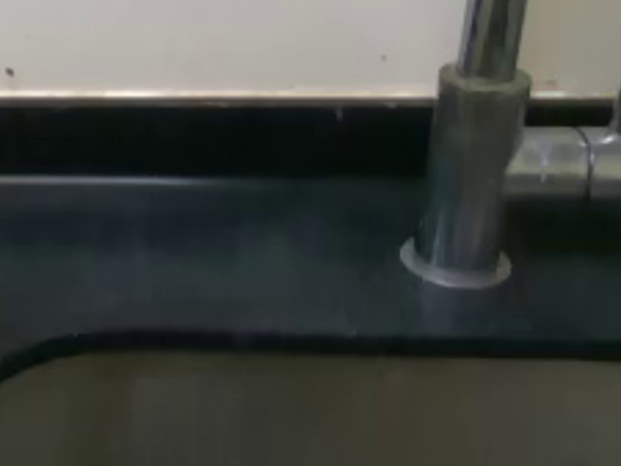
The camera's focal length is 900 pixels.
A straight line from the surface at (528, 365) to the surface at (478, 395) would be 0.022m long.
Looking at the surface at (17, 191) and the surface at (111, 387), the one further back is the surface at (17, 191).
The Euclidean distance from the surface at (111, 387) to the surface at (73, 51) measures 0.177m.
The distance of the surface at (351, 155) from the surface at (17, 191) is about 0.167m.
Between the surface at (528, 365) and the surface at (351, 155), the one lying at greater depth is the surface at (351, 155).
